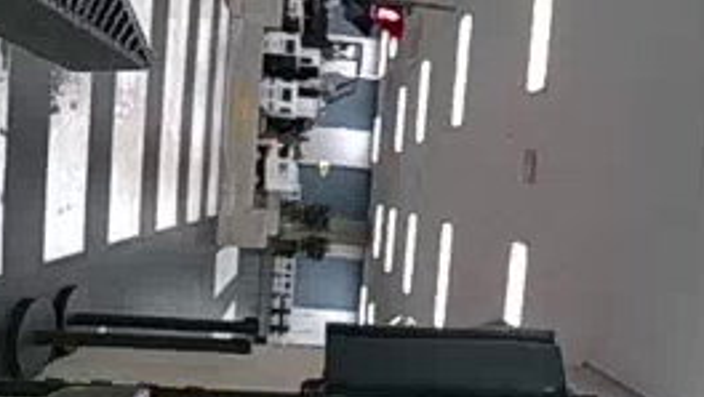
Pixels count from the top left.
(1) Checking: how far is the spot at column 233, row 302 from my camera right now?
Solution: 802 cm
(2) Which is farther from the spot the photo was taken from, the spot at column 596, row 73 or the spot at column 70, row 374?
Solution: The spot at column 596, row 73
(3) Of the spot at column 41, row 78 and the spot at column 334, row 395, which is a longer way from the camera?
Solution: The spot at column 41, row 78
